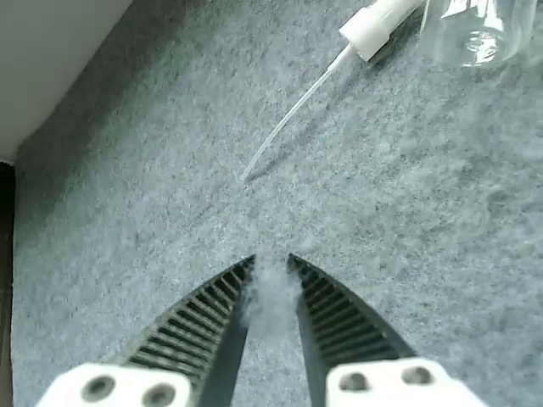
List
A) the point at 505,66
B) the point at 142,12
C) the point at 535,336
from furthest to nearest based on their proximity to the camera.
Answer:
1. the point at 142,12
2. the point at 505,66
3. the point at 535,336

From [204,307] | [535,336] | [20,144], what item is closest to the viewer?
[204,307]

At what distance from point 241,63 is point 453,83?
15.4 centimetres

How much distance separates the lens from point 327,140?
0.219 meters

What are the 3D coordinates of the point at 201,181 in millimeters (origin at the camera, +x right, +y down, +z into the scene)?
(-52, -16, 284)

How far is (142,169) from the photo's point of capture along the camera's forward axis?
1.117 feet

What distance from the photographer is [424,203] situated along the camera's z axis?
17.8cm

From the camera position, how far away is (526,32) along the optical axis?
16.3 centimetres

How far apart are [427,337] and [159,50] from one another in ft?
1.077

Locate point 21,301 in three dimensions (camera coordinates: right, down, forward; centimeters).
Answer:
(-30.4, 12.0, 46.6)

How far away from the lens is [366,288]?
0.615 ft

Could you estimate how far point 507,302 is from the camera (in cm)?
15.0

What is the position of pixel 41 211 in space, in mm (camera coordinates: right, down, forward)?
(-282, 11, 473)

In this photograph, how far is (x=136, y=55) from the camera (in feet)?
1.270

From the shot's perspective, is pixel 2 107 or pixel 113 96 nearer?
pixel 113 96

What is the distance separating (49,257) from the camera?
0.434 m

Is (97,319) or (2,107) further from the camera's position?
(2,107)

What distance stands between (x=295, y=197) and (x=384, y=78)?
8.1cm

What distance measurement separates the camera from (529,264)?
0.148m

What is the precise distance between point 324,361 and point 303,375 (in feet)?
0.422

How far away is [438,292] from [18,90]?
1.752 ft

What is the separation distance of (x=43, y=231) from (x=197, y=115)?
0.282 meters
